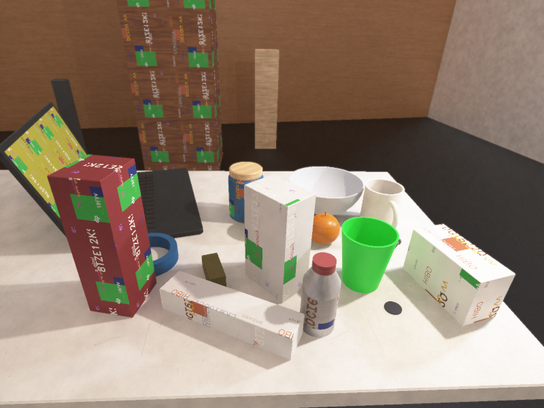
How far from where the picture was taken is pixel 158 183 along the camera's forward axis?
2.700 ft

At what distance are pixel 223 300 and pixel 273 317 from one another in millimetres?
72

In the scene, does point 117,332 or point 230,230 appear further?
point 230,230

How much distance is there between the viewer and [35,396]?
14.49 inches

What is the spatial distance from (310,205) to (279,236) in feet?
0.20

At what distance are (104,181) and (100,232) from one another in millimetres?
68

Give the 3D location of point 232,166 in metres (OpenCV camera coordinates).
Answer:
(-0.080, -0.074, 0.669)

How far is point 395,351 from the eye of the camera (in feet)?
1.42

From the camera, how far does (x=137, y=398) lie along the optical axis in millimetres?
371

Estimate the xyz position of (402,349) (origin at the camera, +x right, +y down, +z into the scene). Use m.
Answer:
(0.170, 0.190, 0.434)

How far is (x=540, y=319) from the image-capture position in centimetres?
135.4

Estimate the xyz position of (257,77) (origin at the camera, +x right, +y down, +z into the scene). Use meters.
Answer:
(-0.121, -1.053, 2.775)

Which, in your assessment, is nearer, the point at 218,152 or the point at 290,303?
the point at 290,303

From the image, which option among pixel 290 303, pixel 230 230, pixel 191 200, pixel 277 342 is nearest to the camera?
pixel 277 342

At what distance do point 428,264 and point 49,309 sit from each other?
1.858 feet

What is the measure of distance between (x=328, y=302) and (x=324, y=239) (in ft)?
0.66

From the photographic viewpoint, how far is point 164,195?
2.526ft

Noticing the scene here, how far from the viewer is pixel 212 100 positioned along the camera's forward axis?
7.425ft

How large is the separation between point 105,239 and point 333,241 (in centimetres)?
40.1

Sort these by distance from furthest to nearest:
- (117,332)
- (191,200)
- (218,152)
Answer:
(218,152), (191,200), (117,332)

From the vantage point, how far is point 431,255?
0.51 metres

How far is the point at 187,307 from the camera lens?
1.502 ft

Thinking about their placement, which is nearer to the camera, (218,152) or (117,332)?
(117,332)
